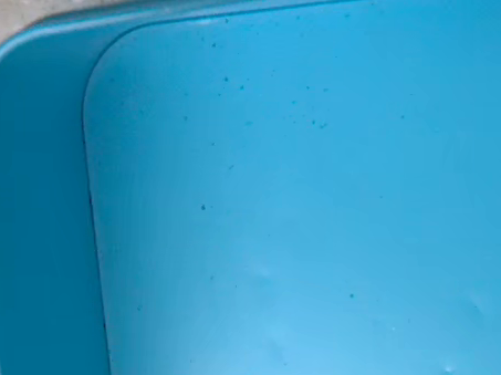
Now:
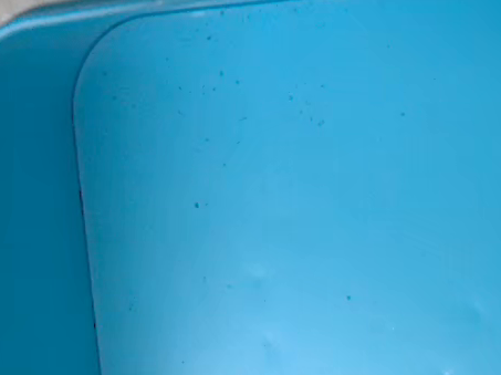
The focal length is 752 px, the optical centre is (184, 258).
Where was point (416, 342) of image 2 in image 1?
[418, 338]
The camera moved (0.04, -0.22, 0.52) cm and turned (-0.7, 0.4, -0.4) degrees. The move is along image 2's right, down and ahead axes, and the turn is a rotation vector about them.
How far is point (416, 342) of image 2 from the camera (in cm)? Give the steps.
Match in image 1: (418, 338)
Lens distortion: small, but non-square pixels can throw off triangulation
Depth by eye ≈ 17.5 cm
